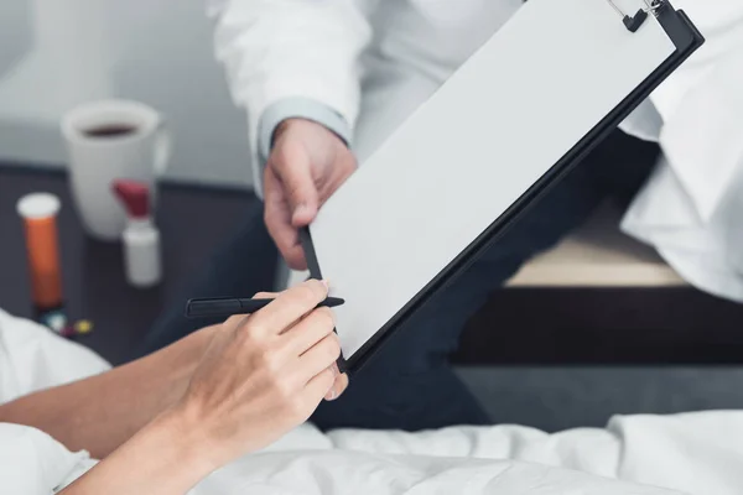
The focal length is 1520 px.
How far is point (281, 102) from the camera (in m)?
1.751
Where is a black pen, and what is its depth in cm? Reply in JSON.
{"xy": [238, 306], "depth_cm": 131.1}
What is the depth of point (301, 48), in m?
1.803
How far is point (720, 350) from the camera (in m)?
1.828
